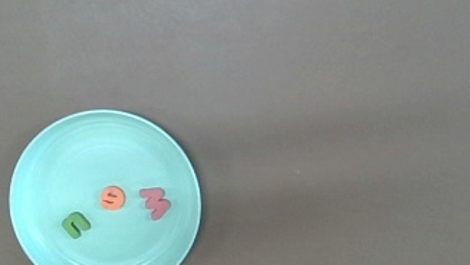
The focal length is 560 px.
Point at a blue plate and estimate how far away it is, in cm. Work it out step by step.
Position in the image: (102, 192)
Edge pixels: (10, 203), (200, 203)
Span in the image = 200 − 10 = 190 px
Real span ≈ 19.7 cm
Distance = focal length × real span / span in the image = 560 × 19.7 / 190 = 58.1 cm
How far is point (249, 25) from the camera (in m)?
0.571
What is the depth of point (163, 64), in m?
0.578
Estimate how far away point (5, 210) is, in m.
0.603
